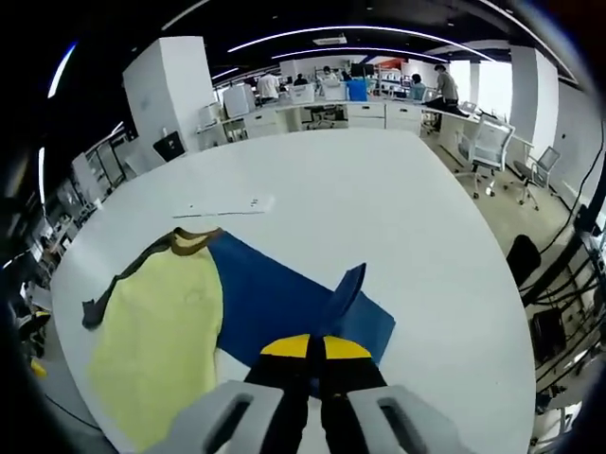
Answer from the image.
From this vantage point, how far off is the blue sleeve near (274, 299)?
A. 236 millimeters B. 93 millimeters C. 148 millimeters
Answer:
A
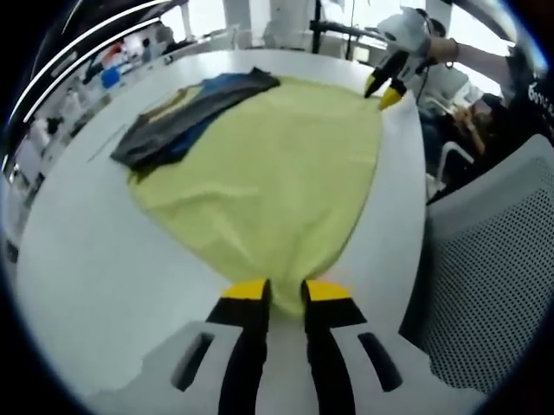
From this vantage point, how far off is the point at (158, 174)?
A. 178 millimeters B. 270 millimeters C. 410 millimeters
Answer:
A
